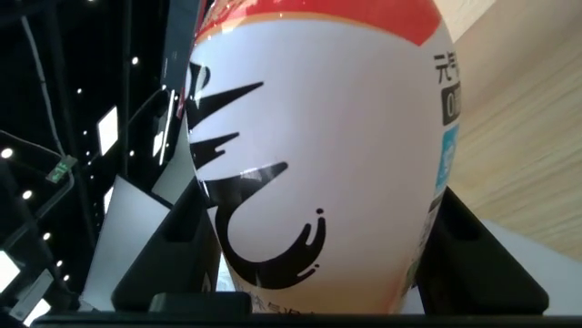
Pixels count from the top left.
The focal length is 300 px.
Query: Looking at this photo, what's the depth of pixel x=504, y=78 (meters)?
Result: approx. 0.219 meters
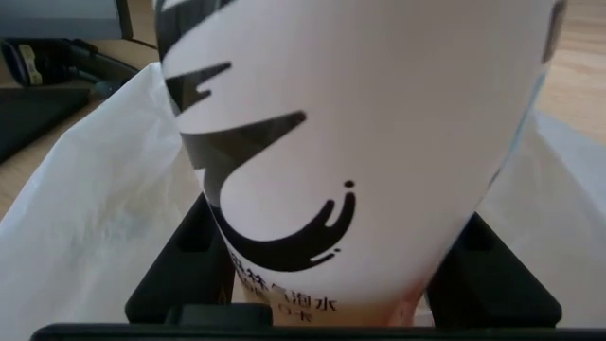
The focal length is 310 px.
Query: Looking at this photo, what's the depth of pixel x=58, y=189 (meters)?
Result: approx. 0.220 meters
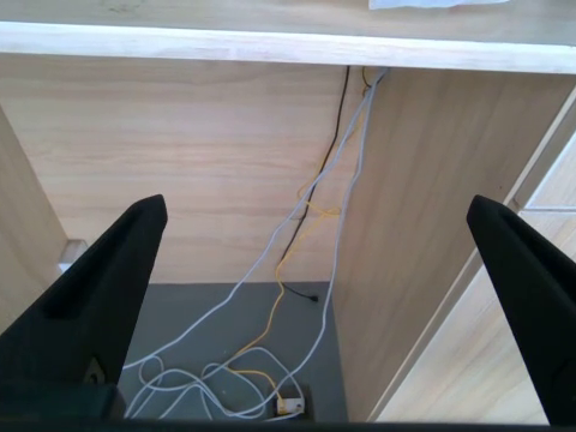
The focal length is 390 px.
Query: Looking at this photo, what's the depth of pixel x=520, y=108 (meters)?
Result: approx. 0.371 meters
